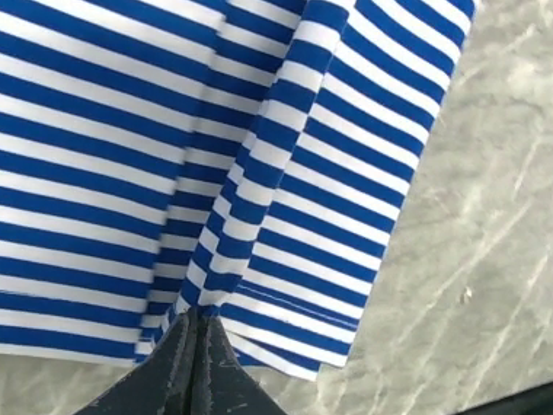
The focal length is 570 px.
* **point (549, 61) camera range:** 0.261 m
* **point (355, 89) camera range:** 0.202 m
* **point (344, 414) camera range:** 0.260 m
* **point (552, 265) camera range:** 0.312 m
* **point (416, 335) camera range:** 0.270 m
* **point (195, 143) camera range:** 0.182 m
